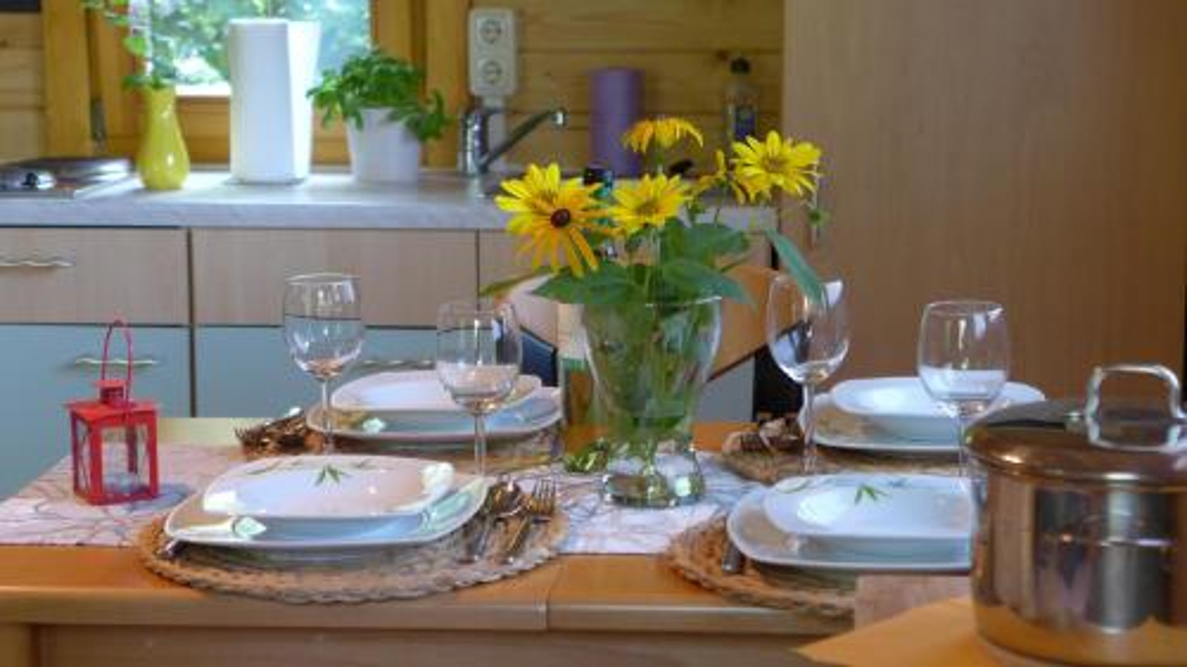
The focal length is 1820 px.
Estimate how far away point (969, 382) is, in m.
1.65
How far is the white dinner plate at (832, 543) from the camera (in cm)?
147.3
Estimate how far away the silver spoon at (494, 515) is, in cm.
165.2
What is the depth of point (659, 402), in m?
1.68
